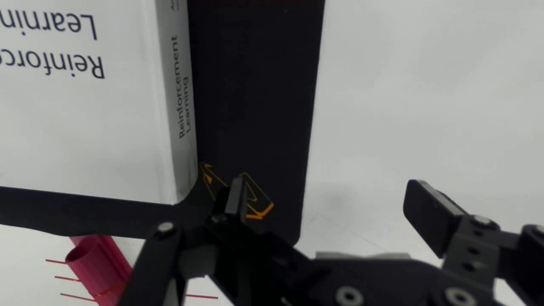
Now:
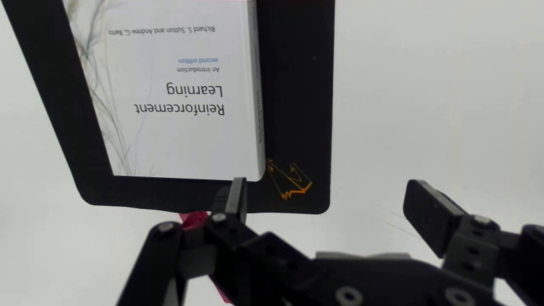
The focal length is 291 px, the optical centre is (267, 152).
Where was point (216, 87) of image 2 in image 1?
[84, 18]
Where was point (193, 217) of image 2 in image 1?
[89, 242]
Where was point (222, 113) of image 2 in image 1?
[99, 74]
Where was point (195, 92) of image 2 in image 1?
[41, 25]
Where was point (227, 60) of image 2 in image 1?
out of view
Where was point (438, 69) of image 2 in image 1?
[513, 24]
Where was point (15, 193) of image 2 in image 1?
out of view
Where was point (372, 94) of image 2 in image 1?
[387, 63]
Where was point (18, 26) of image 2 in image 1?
out of view
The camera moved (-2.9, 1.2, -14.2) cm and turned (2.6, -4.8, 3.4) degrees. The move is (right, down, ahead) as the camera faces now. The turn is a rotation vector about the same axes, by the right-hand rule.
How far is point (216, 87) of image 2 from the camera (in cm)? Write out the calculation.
In image 1: (84, 18)
Lens distortion: small
With the camera's turn undone = (84, 18) rotated by (-2.6, 4.8, -3.4) degrees = (113, 49)
Disparity in x = 113 - 216 = -103 px
Pixels from centre = 113 - 267 = -154 px
Depth = (focal length × move right - pixels from centre × move ahead) / disparity = (291 × (-2.9) - (-154) × (-14.2)) / (-103) = (-843.9 - 2186.8) / (-103) = -3030.7 / (-103) = 29.4 cm
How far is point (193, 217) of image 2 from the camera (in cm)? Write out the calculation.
In image 1: (89, 242)
Lens distortion: small
With the camera's turn undone = (89, 242) rotated by (-2.6, 4.8, -3.4) degrees = (124, 262)
Disparity in x = 124 - 193 = -69 px
Pixels from centre = 124 - 267 = -143 px
Depth = (focal length × move right - pixels from centre × move ahead) / disparity = (291 × (-2.9) - (-143) × (-14.2)) / (-69) = (-843.9 - 2030.6) / (-69) = -2874.5 / (-69) = 41.7 cm
